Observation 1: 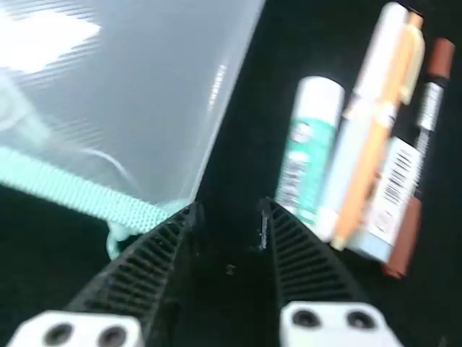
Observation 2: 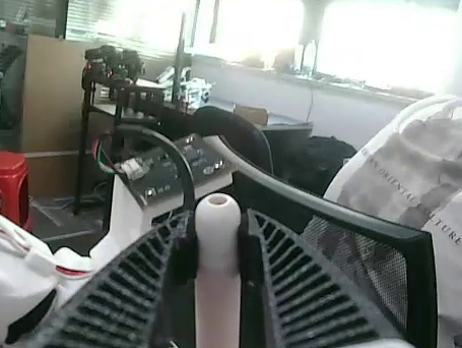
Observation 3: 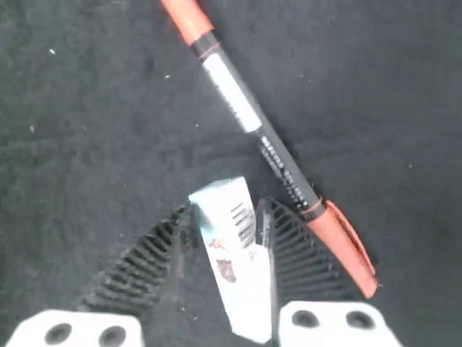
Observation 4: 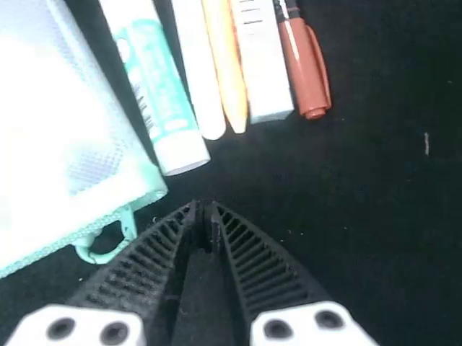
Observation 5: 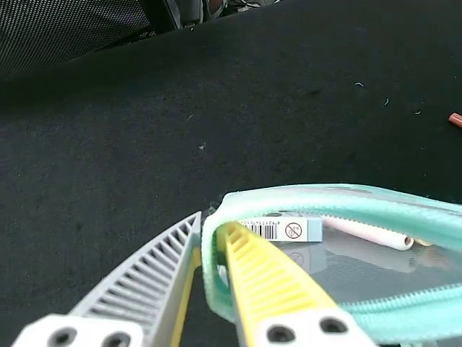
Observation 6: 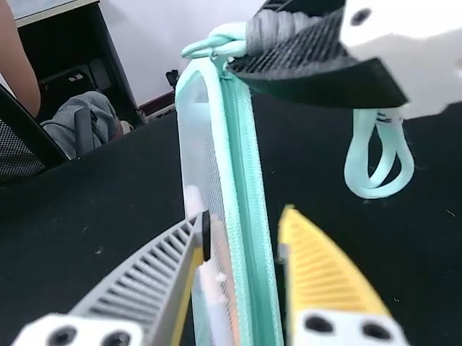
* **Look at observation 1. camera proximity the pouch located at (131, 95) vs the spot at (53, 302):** The spot at (53, 302)
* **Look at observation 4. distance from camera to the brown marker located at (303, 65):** 155 millimetres
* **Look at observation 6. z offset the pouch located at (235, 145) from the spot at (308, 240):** 38 millimetres
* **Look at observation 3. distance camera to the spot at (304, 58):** 138 millimetres
